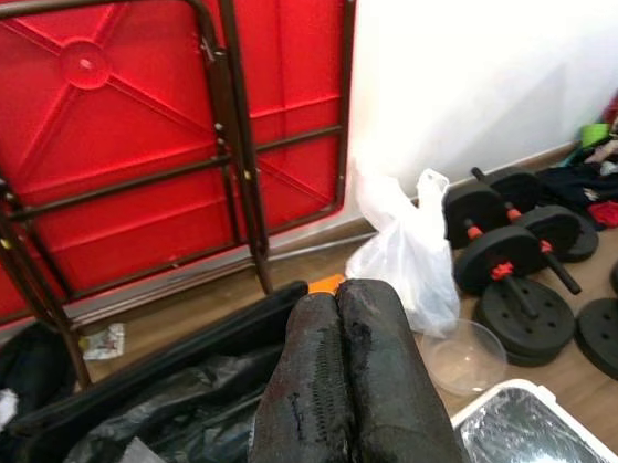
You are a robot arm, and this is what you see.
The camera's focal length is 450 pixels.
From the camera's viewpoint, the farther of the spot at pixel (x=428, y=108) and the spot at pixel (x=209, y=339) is the spot at pixel (x=428, y=108).
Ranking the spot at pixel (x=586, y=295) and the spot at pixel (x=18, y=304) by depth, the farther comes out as the spot at pixel (x=586, y=295).
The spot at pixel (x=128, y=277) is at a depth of 88.2 cm.
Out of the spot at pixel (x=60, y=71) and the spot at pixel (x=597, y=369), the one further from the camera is the spot at pixel (x=597, y=369).
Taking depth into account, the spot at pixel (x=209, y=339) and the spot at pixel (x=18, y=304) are 40.5 cm apart.
